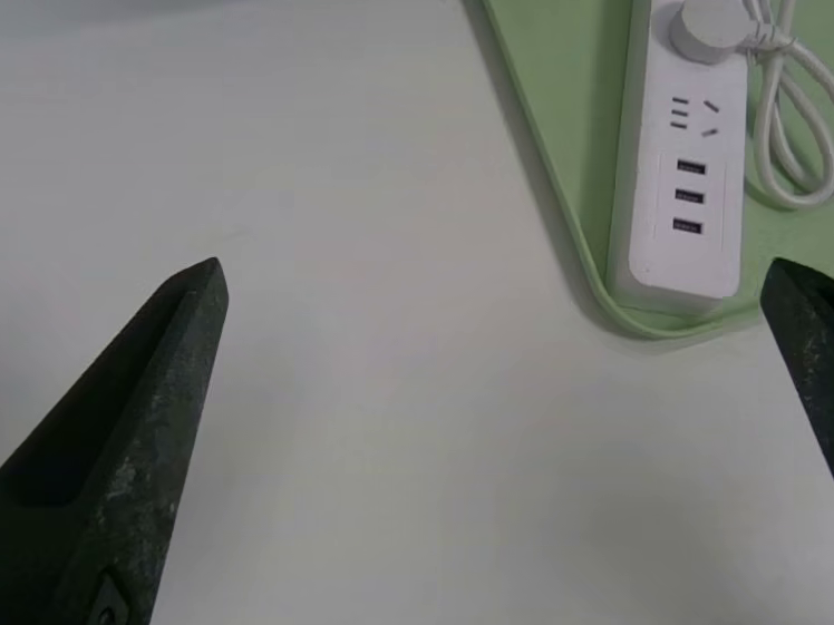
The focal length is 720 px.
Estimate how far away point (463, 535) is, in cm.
29.4
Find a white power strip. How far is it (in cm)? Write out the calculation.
Position in the image: (677, 214)
Opposite edges: (624, 103), (745, 109)
Size in the image = √((745 − 624)² + (109 − 103)²) = 121 px
Actual size ≈ 5.4 cm
Depth = focal length × actual size ÷ size in the image = 720 × 5.4 ÷ 121 = 32.1 cm
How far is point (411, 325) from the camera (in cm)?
31.7
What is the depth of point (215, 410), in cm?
29.9
